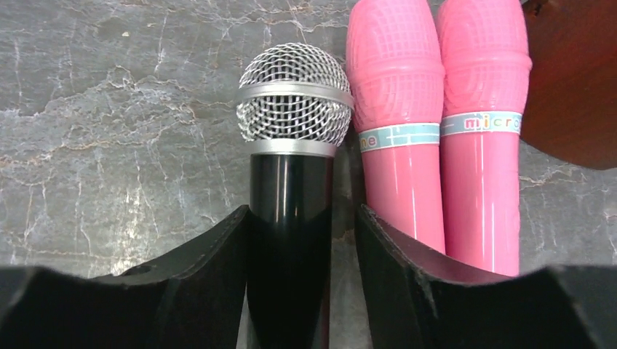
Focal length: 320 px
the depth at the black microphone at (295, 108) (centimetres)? 11.7
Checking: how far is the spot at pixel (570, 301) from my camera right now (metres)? 0.033
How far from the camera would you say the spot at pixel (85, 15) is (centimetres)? 15.1
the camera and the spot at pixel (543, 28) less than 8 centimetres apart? nope
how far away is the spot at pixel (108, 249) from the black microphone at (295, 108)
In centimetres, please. 10.8
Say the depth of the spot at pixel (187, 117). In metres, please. 0.154
